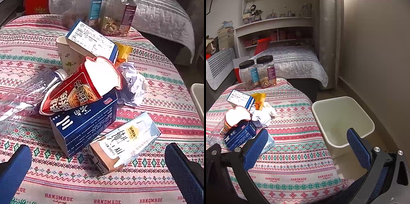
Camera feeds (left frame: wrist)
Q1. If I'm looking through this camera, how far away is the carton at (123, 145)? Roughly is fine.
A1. approximately 24 cm

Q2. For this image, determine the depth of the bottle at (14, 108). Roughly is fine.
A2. approximately 24 cm

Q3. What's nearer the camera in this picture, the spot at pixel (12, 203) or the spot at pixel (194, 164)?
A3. the spot at pixel (194, 164)

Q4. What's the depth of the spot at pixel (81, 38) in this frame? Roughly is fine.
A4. approximately 26 cm

